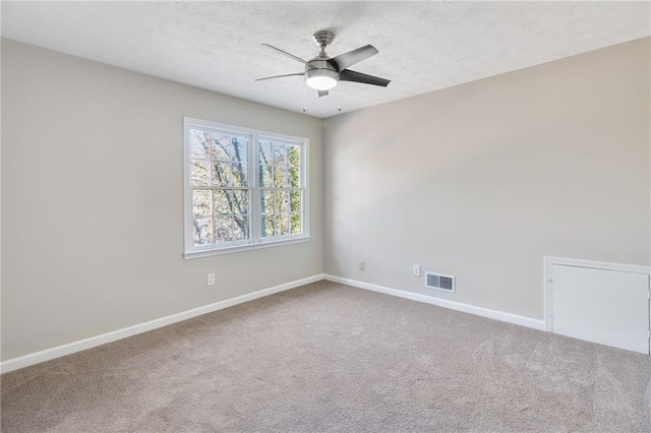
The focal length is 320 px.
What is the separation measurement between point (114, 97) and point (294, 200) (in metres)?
2.48

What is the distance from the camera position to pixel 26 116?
98.4 inches

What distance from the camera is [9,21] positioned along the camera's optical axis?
2.19 metres

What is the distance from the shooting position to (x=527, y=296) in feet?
10.5

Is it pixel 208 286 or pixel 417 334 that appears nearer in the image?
pixel 417 334

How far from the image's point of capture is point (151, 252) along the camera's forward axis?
10.5ft

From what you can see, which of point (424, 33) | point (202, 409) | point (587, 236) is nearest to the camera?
point (202, 409)

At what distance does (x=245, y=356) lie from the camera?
2662 mm

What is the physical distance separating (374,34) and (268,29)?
80 cm

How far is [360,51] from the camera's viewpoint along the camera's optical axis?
2.08m

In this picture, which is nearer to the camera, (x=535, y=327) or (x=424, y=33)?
(x=424, y=33)

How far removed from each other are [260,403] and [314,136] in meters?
3.75

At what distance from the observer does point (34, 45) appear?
251 cm

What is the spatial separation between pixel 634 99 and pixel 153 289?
4654 mm

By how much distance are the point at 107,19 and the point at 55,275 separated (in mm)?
2042

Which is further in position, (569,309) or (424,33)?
(569,309)

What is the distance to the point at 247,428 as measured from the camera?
6.01 ft

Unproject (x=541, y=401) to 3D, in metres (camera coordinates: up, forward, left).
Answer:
(-1.18, 2.03, -1.37)

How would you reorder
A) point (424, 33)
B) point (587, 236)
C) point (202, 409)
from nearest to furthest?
point (202, 409)
point (424, 33)
point (587, 236)

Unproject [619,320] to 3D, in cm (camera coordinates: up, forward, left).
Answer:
(-89, 273, -251)

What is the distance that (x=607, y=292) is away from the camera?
279 cm

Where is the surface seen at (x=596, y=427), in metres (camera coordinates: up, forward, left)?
(-1.19, 1.81, -1.53)

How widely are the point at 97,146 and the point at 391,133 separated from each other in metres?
3.23
